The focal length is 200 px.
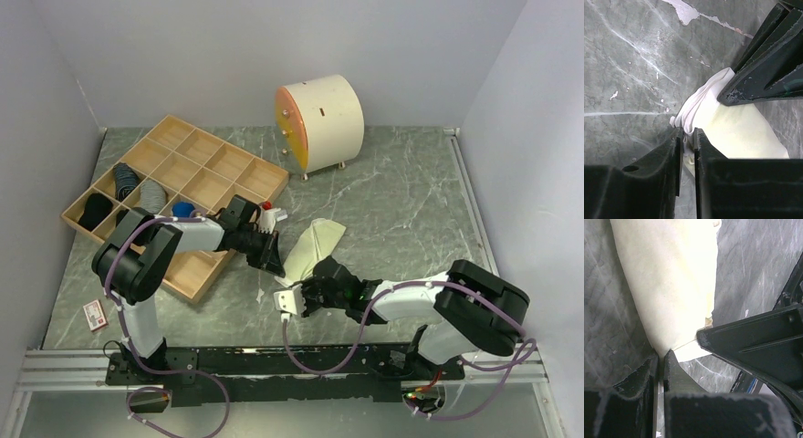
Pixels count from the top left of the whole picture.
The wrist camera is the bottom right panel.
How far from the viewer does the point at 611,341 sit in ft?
0.388

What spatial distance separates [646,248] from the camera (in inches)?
4.11

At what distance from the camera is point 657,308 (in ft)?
0.397

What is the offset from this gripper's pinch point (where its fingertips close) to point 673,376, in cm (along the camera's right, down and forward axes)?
(1.4, 0.4, -5.7)

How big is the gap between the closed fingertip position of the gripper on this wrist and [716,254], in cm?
8.6

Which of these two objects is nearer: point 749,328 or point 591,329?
point 591,329

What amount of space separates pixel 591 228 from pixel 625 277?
0.031m

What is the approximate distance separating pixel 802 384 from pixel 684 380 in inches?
4.33

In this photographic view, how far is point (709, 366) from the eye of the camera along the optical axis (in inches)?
8.78

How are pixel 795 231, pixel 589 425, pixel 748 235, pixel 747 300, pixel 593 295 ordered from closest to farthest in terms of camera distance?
pixel 589 425 < pixel 593 295 < pixel 748 235 < pixel 747 300 < pixel 795 231

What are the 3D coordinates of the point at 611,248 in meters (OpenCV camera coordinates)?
(-0.045, -0.044, 0.104)

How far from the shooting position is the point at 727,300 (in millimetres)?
216

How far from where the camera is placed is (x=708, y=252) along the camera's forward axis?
143 millimetres

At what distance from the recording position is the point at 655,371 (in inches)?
3.82

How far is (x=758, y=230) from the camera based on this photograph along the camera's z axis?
22.7 centimetres

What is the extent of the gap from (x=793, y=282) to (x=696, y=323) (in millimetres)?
285

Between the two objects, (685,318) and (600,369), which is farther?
(685,318)

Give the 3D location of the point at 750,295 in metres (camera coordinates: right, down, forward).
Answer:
(0.070, -0.041, 0.254)

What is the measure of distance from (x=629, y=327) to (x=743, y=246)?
5.98 inches

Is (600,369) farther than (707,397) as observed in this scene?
Yes

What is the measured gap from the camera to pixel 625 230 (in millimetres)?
100

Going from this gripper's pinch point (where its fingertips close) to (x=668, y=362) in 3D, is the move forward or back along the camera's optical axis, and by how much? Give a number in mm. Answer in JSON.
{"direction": "back", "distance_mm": 38}

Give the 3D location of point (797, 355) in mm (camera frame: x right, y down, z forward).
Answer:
(77, 20, 155)

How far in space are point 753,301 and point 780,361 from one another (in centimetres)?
12.4

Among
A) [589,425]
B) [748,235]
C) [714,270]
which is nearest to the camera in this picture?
[589,425]

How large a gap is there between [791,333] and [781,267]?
190 mm

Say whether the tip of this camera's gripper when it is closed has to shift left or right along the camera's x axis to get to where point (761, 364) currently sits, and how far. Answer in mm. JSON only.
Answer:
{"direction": "right", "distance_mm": 76}
